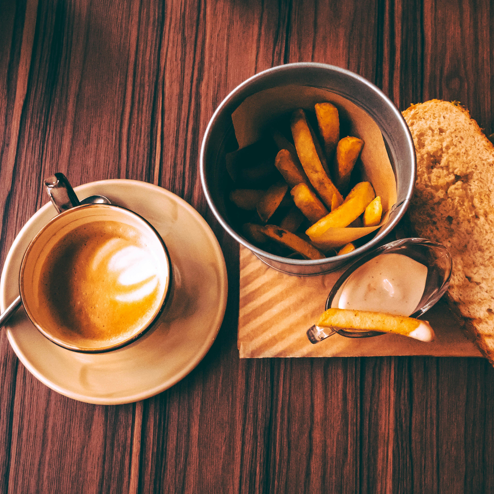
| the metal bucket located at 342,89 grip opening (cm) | 11.3 |
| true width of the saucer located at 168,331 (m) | 0.147 |
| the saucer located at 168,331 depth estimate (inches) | 12.2 |
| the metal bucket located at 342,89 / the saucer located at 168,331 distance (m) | 0.185 |
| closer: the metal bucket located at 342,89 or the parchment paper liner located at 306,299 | metal bucket |
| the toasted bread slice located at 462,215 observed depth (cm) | 33.3 |
